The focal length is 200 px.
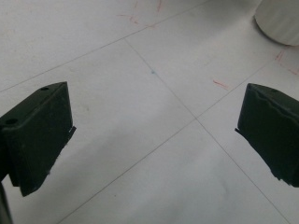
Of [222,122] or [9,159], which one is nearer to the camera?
[9,159]

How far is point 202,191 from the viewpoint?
0.13m

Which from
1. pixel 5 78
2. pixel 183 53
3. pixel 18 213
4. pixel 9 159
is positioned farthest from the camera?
pixel 183 53

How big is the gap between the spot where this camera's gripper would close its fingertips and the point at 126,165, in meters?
0.05

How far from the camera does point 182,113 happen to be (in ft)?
0.50

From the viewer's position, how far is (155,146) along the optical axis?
0.449ft

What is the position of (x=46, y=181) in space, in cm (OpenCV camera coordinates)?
(-6.0, 4.0, 11.5)

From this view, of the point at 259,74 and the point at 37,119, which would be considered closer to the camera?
the point at 37,119

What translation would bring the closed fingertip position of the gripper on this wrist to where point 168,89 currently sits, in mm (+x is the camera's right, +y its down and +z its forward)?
(14, -13, 53)

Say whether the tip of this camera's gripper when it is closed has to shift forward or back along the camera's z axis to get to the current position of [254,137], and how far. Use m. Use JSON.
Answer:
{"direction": "back", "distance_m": 0.021}

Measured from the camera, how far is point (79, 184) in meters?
0.12

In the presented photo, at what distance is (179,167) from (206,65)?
95 mm

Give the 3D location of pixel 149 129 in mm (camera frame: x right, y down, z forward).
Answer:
(0, 12, 142)

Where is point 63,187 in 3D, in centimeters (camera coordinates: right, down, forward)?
(-5.0, 4.4, 11.5)

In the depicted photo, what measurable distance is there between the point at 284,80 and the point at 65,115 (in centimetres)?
19.0

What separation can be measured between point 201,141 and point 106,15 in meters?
0.14

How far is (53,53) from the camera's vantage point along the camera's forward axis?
0.15 metres

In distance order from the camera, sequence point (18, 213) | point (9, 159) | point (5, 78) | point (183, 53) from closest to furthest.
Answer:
point (9, 159), point (18, 213), point (5, 78), point (183, 53)

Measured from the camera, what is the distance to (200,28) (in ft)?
0.66

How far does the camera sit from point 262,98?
8.1cm

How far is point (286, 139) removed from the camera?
0.231ft

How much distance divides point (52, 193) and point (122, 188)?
0.129ft

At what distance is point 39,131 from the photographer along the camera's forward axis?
0.07m

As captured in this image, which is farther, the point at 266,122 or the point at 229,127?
the point at 229,127

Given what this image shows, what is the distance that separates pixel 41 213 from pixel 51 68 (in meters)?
0.10

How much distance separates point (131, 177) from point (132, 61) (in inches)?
3.61

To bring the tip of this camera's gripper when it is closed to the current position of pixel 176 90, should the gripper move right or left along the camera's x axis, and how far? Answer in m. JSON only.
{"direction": "right", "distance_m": 0.021}
